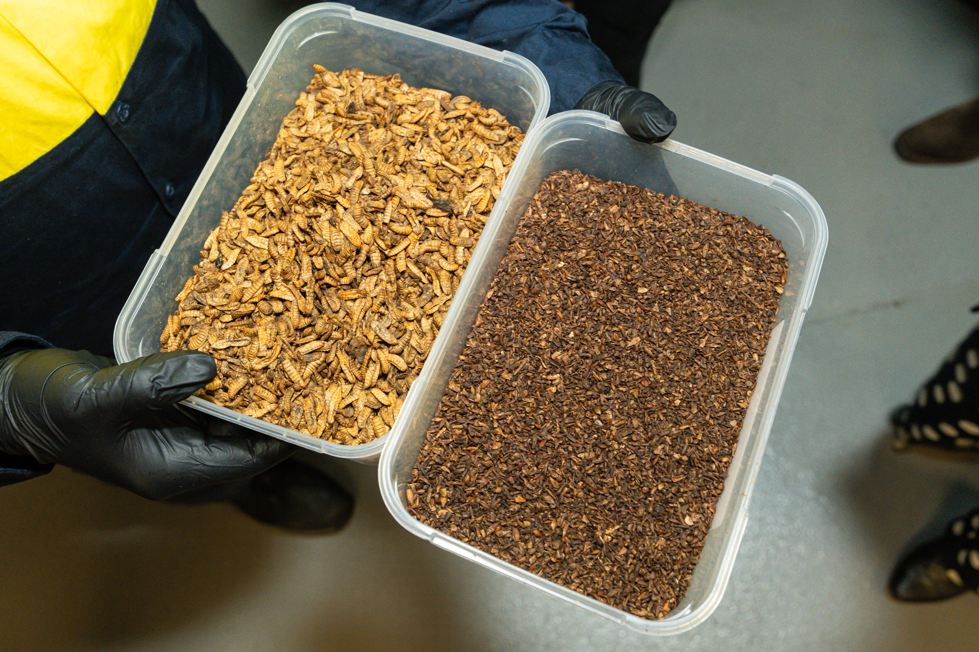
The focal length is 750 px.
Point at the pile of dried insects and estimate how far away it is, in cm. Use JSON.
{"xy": [602, 391], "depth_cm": 48.7}
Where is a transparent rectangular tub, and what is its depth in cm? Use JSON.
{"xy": [664, 177], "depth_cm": 53.3}
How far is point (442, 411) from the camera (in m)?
0.500
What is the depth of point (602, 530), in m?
0.467
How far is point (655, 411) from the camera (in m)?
0.483
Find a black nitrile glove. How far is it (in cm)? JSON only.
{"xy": [631, 111], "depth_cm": 49.8}
